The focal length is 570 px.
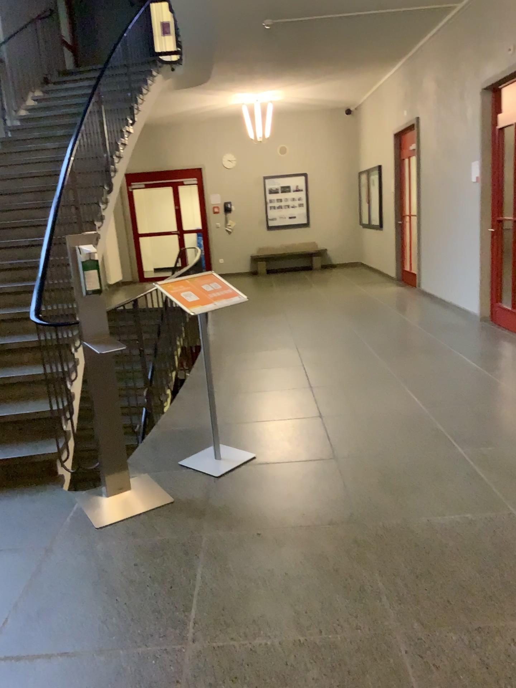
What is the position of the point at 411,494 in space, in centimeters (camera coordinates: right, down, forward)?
(74, 76, 275)

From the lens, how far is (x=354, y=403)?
4094mm

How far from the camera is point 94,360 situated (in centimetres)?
273

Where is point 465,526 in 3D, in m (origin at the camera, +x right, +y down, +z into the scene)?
(0.89, 0.81, 2.44)

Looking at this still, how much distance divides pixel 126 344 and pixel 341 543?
83.2 inches

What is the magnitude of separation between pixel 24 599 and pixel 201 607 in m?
0.71

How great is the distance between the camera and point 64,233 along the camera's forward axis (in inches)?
152

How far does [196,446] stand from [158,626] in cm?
157

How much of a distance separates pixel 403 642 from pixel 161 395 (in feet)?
8.43

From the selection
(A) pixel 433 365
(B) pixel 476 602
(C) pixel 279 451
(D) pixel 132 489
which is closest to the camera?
(B) pixel 476 602

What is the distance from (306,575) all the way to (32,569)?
1138 millimetres

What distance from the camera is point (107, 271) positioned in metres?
2.74

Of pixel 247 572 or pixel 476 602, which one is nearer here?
pixel 476 602

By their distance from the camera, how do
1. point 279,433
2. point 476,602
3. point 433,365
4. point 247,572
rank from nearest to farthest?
point 476,602
point 247,572
point 279,433
point 433,365

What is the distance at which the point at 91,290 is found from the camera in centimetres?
278

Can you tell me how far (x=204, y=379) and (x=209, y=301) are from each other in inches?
75.8

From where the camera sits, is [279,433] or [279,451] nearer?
[279,451]

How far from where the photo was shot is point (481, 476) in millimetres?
2871

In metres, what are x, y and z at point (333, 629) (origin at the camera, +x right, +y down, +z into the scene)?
(0.26, 0.98, 1.92)

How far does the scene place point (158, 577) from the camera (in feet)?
7.41

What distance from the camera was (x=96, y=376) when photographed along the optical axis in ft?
9.16

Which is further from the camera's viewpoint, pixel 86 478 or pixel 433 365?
pixel 433 365

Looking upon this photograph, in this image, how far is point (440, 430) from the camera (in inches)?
137
